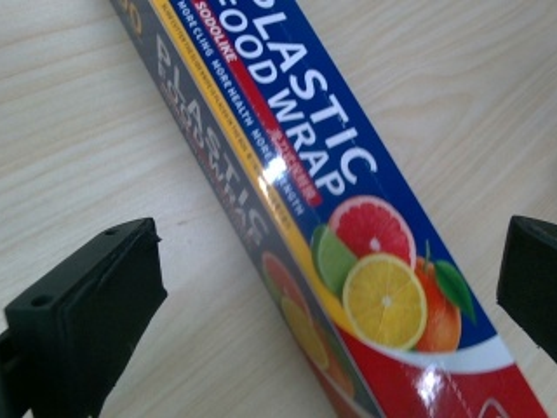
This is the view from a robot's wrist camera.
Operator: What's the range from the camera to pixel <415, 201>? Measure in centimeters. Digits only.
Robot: 13.1
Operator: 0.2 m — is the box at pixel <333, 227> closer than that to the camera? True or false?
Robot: True
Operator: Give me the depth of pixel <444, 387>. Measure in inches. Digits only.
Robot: 4.6
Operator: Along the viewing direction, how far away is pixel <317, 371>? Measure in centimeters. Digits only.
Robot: 15.2
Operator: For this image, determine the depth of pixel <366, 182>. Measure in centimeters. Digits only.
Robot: 12.9
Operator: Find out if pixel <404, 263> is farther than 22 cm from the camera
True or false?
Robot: False
